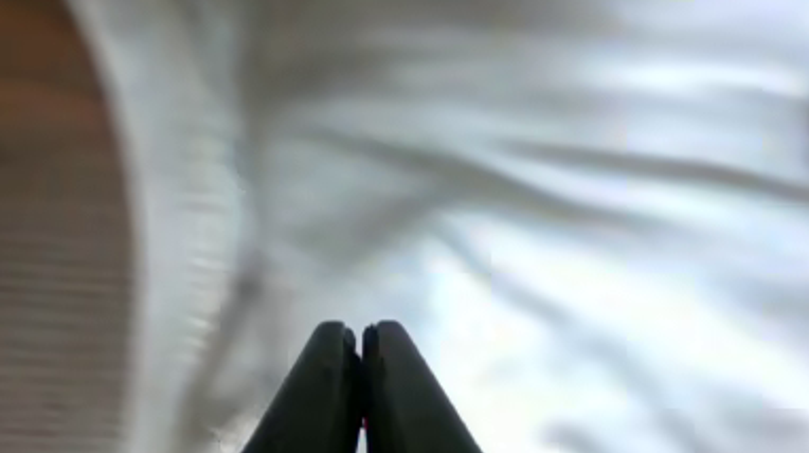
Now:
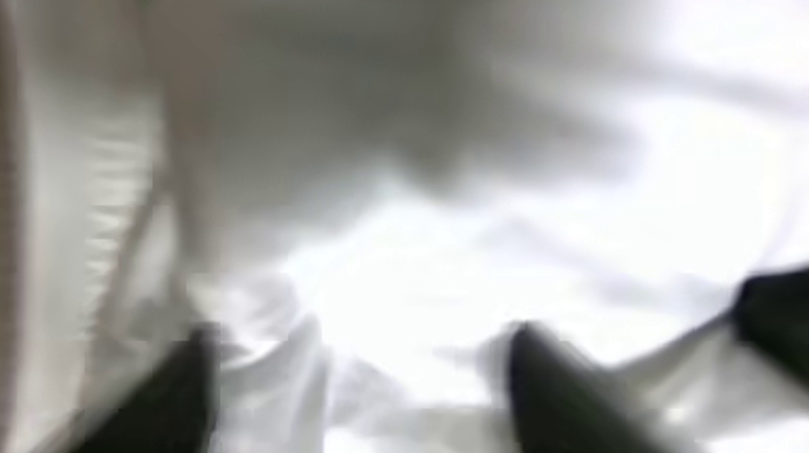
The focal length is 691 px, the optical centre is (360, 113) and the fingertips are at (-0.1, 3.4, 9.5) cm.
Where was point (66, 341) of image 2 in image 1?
[164, 424]
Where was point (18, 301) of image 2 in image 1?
[126, 395]
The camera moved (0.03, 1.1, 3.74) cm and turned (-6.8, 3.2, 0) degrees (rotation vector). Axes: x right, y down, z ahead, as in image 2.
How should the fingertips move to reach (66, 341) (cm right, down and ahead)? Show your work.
Same point in image 1: (164, 424)
Lens distortion: small
With the camera's turn undone = (164, 424) rotated by (6.8, -3.2, 0) degrees = (131, 334)
Parallax in x = 131 - 66 = 65 px
Pixels from centre = 131 - 360 = -229 px
Depth = (focal length * move right - pixels from centre * move ahead) / parallax = (691 * 0.03 - (-229) * 3.74) / 65 = (20.73 - (-856.46)) / 65 = 877.19 / 65 = 13.5 cm
Right of the camera = (x - centre x) * depth / focal length = (66 - 360) * 13.5 / 691 = -5.7 cm
Down from the camera = (y - centre y) * depth / focal length = (341 - 113) * 13.5 / 691 = 4.5 cm
From the fingertips = (right, down, depth) - fingertips = (-5.7, 4.5, 13.5) - (-0.1, 3.4, 9.5) = (-5.6, 1.1, 4.0) cm
Would closing now pinch that exact spot? no
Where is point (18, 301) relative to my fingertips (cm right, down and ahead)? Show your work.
Same point in image 1: (126, 395)
Lens distortion: small
With the camera's turn undone = (126, 395) rotated by (6.8, -3.2, 0) degrees = (93, 308)
Parallax in x = 93 - 18 = 75 px
Pixels from centre = 93 - 360 = -267 px
Depth = (focal length * move right - pixels from centre * move ahead) / parallax = (691 * 0.03 - (-267) * 3.74) / 75 = (20.73 - (-998.58)) / 75 = 1019.31 / 75 = 13.6 cm
Right of the camera = (x - centre x) * depth / focal length = (18 - 360) * 13.6 / 691 = -6.7 cm
Down from the camera = (y - centre y) * depth / focal length = (301 - 113) * 13.6 / 691 = 3.7 cm
From the fingertips = (right, down, depth) - fingertips = (-6.7, 3.7, 13.6) - (-0.1, 3.4, 9.5) = (-6.6, 0.3, 4.1) cm
Would closing now pinch that exact spot? no
